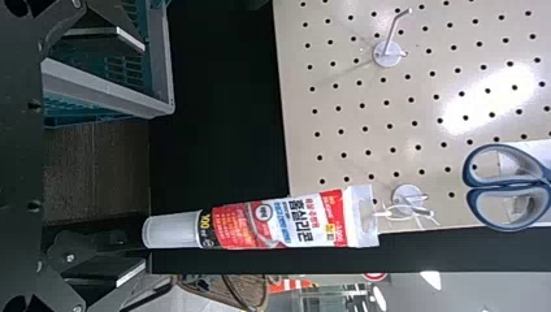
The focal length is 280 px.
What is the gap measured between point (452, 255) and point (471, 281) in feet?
4.916

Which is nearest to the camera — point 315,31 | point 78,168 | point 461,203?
point 461,203

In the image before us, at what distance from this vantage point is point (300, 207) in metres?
0.215

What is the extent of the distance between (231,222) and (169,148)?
29.9 cm

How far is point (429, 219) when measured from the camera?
320 millimetres

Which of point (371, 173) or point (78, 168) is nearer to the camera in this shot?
point (371, 173)

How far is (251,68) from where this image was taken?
1.532ft

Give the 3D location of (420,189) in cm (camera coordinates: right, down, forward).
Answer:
(16.2, 4.0, 32.4)

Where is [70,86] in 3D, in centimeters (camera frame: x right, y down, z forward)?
(-13.9, -4.6, 18.6)

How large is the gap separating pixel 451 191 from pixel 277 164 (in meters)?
0.239

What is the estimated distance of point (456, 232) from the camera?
0.376m

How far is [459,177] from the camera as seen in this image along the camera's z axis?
320 millimetres

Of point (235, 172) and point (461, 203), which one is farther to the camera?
point (235, 172)

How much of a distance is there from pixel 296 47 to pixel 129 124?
319 mm

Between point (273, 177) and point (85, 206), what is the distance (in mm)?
286

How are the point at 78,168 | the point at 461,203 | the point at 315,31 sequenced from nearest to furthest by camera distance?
the point at 461,203
the point at 315,31
the point at 78,168

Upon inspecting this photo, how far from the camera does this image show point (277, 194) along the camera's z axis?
1.461 ft

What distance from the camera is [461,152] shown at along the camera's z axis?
12.71 inches

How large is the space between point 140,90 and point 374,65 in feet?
0.902

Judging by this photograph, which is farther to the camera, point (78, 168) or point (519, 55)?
point (78, 168)

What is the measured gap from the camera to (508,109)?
32.1 centimetres

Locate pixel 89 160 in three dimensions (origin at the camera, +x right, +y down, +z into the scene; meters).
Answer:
(-0.292, 0.009, 0.428)

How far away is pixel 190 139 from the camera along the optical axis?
48.1 cm
